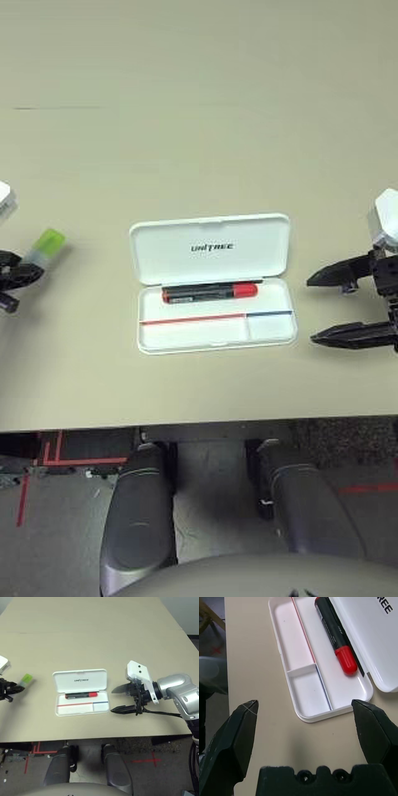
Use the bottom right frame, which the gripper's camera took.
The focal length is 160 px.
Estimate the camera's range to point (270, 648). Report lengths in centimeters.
22.7 cm

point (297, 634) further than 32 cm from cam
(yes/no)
no

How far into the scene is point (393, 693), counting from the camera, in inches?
7.2 in

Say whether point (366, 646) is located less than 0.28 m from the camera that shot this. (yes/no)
yes

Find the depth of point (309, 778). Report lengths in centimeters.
6.2 cm

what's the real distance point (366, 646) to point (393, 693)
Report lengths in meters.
0.060 m

